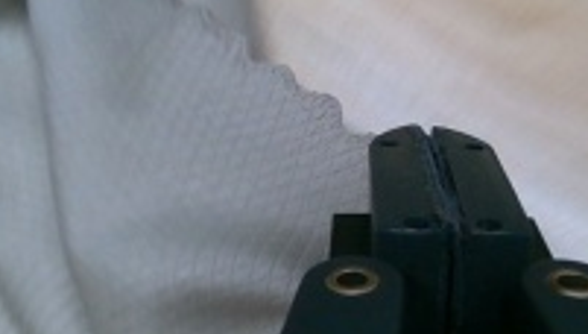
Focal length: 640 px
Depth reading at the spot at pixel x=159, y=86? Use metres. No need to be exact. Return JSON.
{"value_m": 0.14}

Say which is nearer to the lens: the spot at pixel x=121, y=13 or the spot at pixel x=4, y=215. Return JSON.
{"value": "spot at pixel x=4, y=215"}

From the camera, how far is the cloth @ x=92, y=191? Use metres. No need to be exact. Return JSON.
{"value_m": 0.13}

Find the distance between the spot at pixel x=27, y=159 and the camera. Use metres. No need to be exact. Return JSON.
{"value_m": 0.15}

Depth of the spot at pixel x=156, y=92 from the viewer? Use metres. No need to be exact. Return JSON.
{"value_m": 0.14}

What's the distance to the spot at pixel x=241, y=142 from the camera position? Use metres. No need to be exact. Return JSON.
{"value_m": 0.13}

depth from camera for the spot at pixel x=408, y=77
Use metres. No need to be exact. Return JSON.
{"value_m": 0.16}

